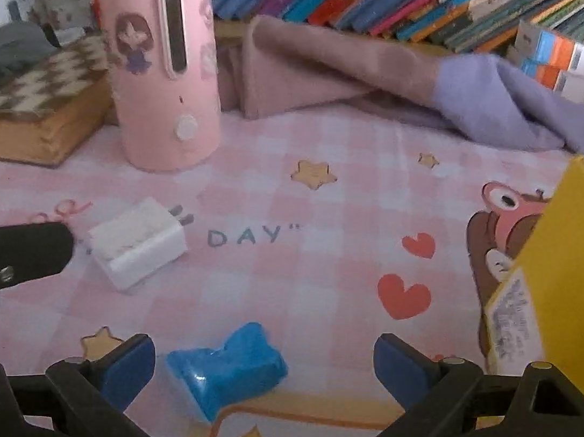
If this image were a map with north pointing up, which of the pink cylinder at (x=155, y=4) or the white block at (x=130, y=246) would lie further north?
the pink cylinder
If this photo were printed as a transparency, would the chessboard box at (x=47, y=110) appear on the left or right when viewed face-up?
left
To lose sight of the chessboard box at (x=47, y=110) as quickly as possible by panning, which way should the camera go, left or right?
right
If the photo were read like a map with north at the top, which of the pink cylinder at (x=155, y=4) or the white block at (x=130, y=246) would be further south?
the white block
